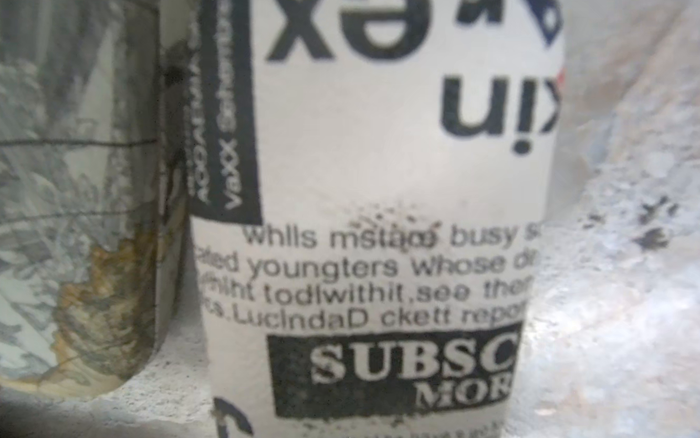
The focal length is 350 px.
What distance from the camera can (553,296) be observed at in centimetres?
8.3

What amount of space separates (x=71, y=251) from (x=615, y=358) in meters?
0.125

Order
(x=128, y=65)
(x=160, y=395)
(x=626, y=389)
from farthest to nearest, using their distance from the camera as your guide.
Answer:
(x=160, y=395)
(x=626, y=389)
(x=128, y=65)

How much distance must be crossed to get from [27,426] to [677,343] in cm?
21.4

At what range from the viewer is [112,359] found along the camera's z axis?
84 mm

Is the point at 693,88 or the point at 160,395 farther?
the point at 160,395

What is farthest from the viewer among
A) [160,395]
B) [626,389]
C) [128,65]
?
[160,395]

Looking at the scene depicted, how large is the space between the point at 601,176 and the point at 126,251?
4.02 inches

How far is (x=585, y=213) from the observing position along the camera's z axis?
78mm

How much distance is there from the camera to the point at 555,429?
9.1cm

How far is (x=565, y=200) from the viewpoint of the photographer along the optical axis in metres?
0.078

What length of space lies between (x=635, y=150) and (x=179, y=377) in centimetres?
13.4

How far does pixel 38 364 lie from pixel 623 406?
0.478 feet

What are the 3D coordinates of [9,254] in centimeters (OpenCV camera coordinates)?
(-6.6, 0.7, 6.9)

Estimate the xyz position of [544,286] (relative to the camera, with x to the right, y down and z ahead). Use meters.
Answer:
(0.047, 0.016, 0.083)

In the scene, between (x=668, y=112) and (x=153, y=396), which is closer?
(x=668, y=112)

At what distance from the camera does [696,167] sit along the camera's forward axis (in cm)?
7.2

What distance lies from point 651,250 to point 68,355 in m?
0.135

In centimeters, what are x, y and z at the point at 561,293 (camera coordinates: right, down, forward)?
(5.1, 1.7, 8.2)

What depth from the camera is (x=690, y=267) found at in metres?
0.076

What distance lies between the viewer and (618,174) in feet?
0.245

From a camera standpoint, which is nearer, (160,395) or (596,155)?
(596,155)

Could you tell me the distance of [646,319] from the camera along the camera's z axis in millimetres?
80
